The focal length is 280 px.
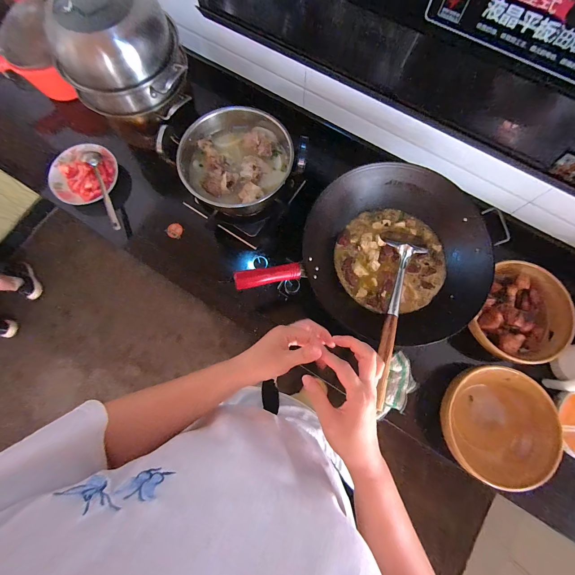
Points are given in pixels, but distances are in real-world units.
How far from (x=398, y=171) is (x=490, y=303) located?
1.215ft

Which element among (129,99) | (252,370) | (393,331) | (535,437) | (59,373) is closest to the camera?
(252,370)

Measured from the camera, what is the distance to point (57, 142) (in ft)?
3.386

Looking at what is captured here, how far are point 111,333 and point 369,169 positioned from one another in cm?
147.1

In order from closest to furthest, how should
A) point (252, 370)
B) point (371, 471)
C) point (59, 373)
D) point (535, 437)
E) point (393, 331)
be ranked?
point (371, 471) → point (252, 370) → point (393, 331) → point (535, 437) → point (59, 373)

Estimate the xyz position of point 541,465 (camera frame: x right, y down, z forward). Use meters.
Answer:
(0.504, 0.354, 0.553)

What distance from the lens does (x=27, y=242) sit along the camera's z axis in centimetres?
141.7

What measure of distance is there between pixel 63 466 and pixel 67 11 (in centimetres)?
77.0

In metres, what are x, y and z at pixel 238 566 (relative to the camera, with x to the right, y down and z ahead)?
(-0.034, 0.194, 0.193)

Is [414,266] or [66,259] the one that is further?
[66,259]

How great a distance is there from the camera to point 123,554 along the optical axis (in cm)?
17.2

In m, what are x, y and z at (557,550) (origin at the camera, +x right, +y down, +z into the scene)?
(0.895, 0.871, 0.922)

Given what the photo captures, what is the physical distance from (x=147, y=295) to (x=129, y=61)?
45.27 inches

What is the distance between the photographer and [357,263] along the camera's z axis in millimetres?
597

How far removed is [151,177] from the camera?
970 mm

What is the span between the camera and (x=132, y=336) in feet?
4.761

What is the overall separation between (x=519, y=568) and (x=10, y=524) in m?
1.559

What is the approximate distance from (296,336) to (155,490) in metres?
0.227

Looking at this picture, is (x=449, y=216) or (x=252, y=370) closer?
(x=252, y=370)

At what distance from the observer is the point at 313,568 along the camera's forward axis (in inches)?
8.35

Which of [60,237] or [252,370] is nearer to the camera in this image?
[252,370]

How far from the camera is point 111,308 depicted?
1.477 meters

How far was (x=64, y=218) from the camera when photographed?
1.437 meters
